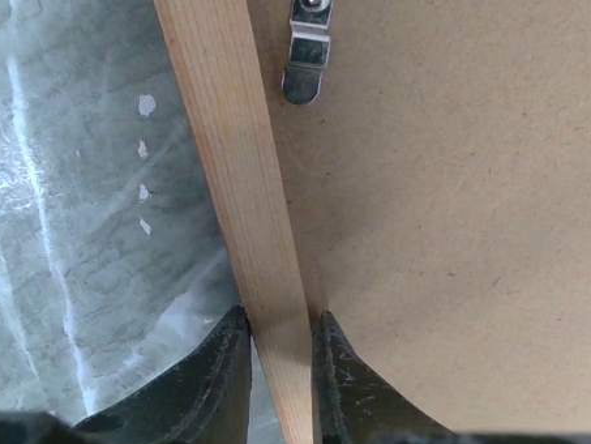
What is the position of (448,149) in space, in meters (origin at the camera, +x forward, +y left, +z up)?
(0.132, -0.036, 0.017)

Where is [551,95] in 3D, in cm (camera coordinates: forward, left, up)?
(13.1, -6.0, 2.9)

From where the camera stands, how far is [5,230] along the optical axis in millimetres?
122

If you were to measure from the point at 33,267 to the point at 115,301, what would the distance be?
0.069 feet

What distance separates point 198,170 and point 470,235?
74 millimetres

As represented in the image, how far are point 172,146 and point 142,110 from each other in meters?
0.010

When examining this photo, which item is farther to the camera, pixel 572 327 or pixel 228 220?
pixel 572 327

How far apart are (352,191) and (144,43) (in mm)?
55

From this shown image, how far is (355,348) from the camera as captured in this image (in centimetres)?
16.4

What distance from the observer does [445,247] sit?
0.150 metres

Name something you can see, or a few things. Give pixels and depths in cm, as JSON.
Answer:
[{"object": "board", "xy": [566, 199], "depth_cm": 15.2}, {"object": "metal clip", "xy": [308, 42], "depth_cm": 10.8}]

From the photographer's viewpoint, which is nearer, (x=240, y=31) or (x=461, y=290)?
(x=240, y=31)

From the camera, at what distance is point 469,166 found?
137mm

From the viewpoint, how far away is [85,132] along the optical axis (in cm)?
11.5

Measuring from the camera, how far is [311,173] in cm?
12.7

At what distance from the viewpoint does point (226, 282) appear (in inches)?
5.79

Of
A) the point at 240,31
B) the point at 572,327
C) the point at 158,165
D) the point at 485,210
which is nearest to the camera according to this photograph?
the point at 240,31

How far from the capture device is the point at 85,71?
0.357 ft
